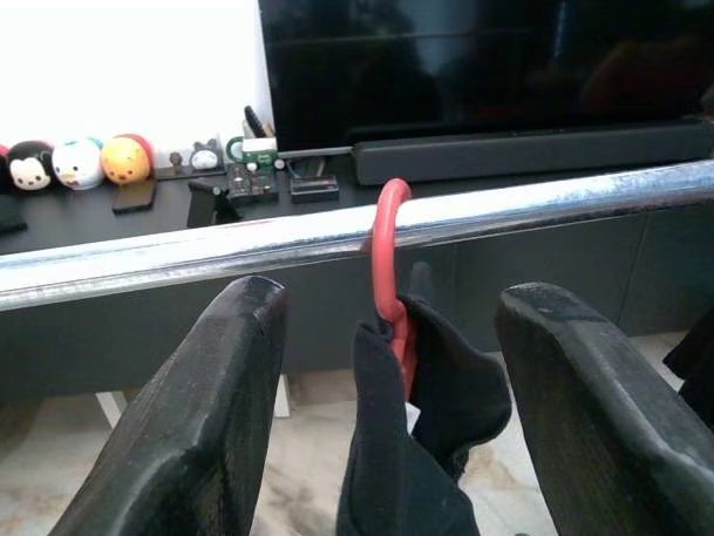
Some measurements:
Could you figure out which of the spot at (406, 82) and the spot at (249, 306) is farther away?
Answer:
The spot at (406, 82)
How far is the spot at (545, 347) from where the picture was taken?
Answer:
8 centimeters
Roughly how far is the spot at (351, 130) from the spot at (113, 39) in the actual scene?
Answer:
52 centimeters
Need depth of the spot at (351, 130) from the camera.
Answer:
100 centimeters
Based on this photo, what's the distance between the spot at (406, 82) and the spot at (97, 163)?
Answer:
68 centimeters
